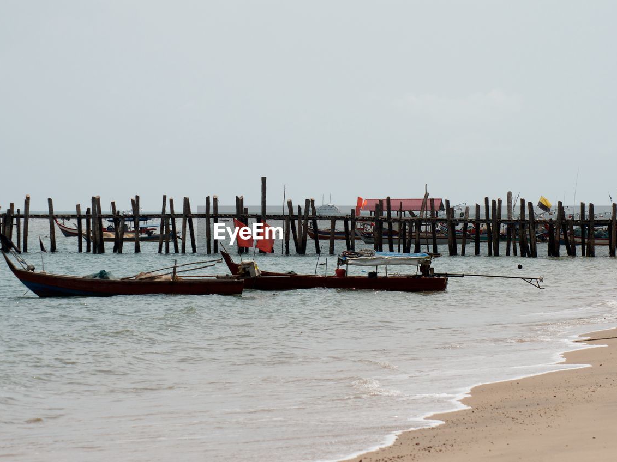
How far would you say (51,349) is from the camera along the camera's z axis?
12.7 m

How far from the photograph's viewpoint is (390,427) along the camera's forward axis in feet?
22.3

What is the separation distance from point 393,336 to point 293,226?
25.3m

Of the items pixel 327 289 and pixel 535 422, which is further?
pixel 327 289

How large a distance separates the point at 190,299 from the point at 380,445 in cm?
1510

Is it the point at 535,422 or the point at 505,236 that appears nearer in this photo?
the point at 535,422

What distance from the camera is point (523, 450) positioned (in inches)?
215

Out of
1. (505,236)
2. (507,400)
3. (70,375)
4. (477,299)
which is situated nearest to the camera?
(507,400)

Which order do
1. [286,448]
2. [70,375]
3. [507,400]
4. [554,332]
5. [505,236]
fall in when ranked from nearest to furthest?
[286,448] → [507,400] → [70,375] → [554,332] → [505,236]

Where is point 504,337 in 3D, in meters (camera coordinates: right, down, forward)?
(3.95, 2.15, 13.41)

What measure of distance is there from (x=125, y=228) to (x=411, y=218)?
1952 inches

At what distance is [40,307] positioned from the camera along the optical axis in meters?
19.0

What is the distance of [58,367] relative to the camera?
1100cm

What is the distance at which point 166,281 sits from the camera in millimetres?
21114

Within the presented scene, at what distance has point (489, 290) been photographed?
2356 cm

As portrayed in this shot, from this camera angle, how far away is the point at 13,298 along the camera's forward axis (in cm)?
2139

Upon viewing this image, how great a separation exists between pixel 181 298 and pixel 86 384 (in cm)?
1093

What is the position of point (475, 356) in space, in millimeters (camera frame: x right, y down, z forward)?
(2787, 2101, 11113)

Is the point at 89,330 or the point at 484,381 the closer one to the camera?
the point at 484,381

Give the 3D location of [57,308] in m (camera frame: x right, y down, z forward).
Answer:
(-7.09, 2.20, 18.68)

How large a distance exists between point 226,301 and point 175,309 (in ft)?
7.47

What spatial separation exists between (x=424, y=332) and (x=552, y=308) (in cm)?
583

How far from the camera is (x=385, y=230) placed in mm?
51904
